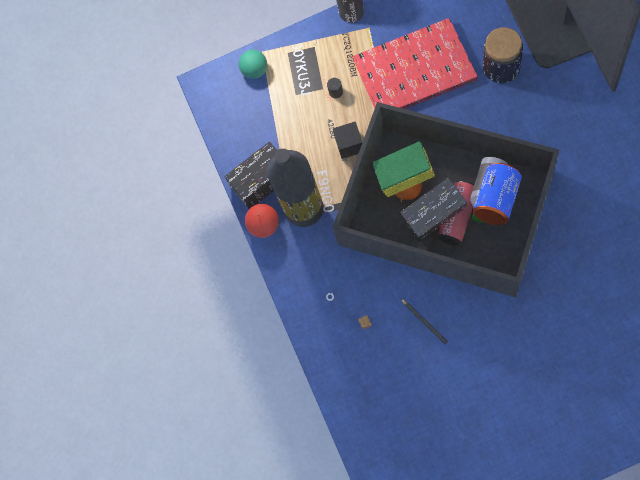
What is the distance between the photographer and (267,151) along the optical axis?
2321 millimetres

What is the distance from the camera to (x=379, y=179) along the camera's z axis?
2.23 metres

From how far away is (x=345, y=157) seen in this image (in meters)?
2.36

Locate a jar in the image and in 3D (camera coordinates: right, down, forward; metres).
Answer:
(502, 55), at (0.394, -0.398, 2.269)

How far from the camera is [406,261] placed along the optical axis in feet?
7.36

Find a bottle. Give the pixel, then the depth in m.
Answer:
(295,187), 2.106 m

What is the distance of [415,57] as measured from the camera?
94.48 inches

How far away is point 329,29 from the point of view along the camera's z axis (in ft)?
8.11

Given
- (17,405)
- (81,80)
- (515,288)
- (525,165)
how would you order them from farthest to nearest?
1. (81,80)
2. (17,405)
3. (525,165)
4. (515,288)

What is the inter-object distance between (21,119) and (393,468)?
1.70m

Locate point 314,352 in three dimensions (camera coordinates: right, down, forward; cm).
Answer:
(-1.2, 24.0, 224.0)

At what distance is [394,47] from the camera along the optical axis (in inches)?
95.04

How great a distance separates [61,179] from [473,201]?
1410mm

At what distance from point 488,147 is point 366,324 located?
466 millimetres

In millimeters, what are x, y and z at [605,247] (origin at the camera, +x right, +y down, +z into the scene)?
(606, 16, 2232)

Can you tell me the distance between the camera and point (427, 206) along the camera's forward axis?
2178mm

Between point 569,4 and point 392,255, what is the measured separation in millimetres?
659

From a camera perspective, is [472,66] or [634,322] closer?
[634,322]

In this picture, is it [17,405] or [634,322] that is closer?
[634,322]
